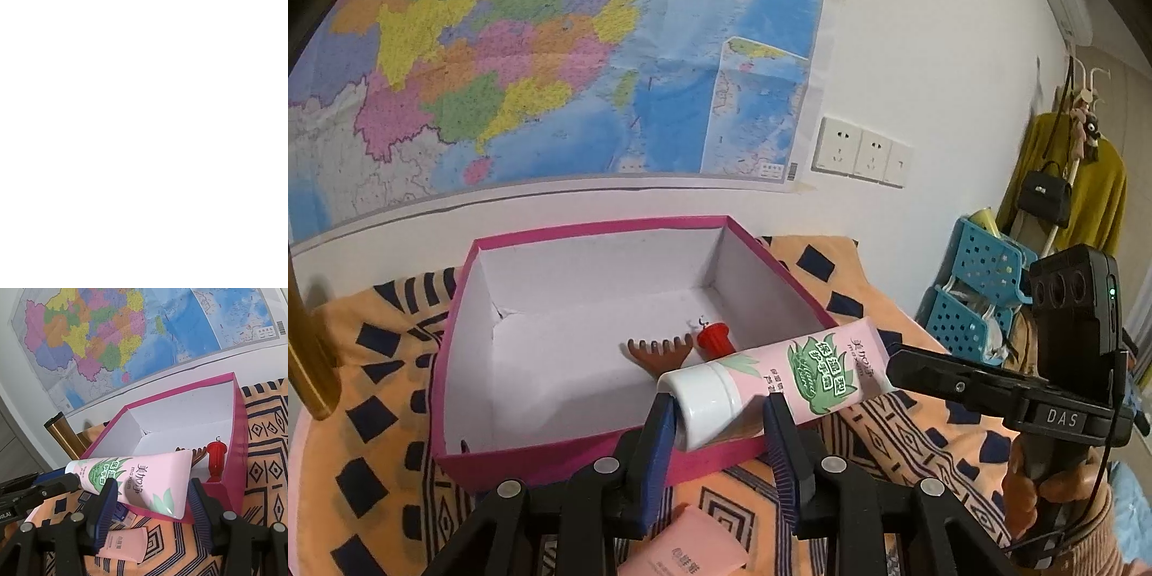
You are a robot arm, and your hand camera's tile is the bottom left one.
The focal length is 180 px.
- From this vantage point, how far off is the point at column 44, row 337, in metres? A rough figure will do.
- 0.54 m
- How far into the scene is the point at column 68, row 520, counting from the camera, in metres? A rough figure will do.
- 0.07 m
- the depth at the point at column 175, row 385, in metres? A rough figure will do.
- 0.43 m
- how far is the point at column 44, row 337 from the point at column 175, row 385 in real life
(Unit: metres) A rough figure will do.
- 0.55 m
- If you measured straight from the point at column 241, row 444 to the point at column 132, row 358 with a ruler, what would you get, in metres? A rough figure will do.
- 0.35 m
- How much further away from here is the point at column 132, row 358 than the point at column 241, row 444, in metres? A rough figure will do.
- 0.23 m
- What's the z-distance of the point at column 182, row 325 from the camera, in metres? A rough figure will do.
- 0.33 m
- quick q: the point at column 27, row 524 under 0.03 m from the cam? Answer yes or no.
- no
